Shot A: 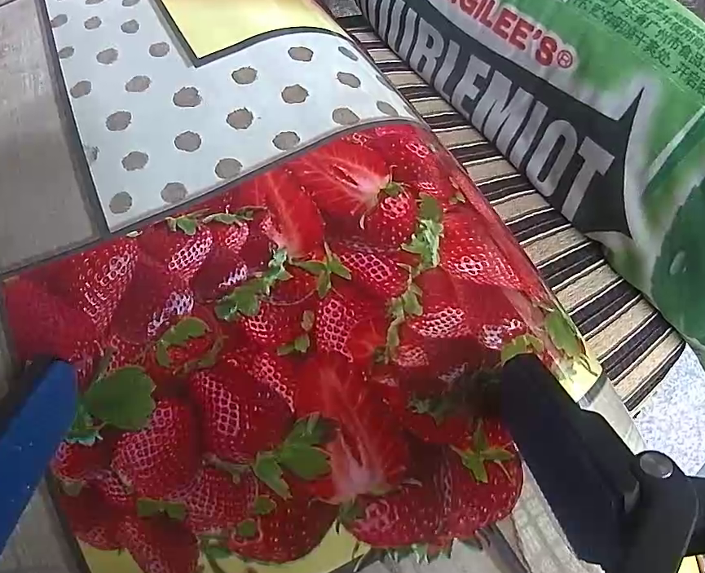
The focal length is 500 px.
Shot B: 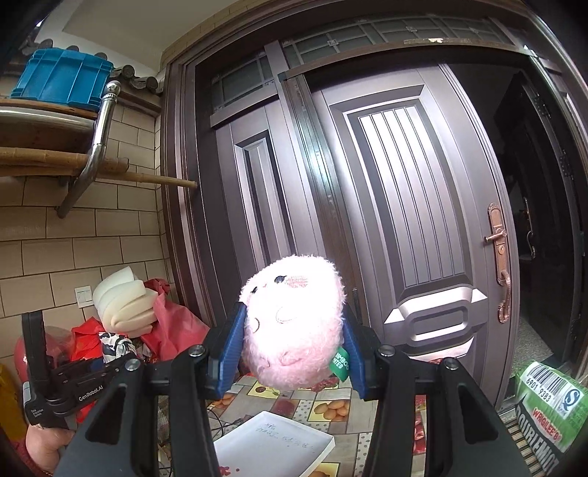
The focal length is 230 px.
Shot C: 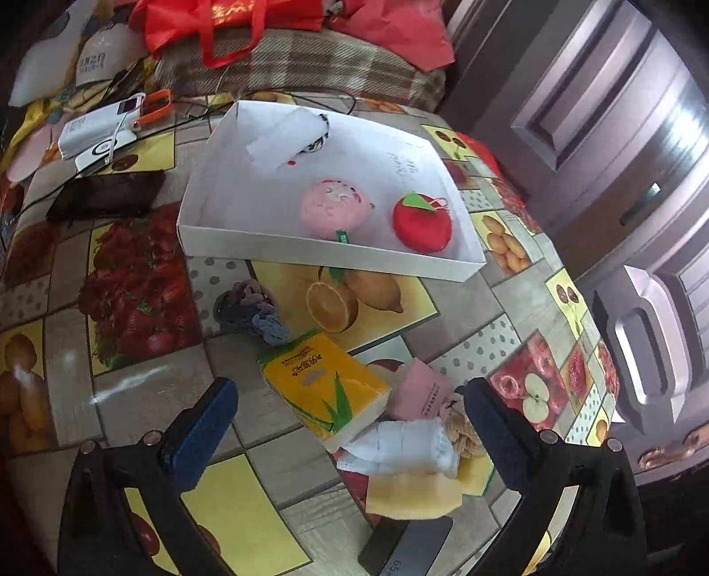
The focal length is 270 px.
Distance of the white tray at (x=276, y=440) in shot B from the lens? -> Around 44.9 cm.
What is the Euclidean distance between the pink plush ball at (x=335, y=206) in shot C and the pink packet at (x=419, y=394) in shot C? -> Approximately 16.9 cm.
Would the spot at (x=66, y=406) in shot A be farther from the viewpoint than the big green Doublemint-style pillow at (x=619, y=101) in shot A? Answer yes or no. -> no
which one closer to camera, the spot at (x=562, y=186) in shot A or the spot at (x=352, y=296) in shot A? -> Should be the spot at (x=352, y=296) in shot A.
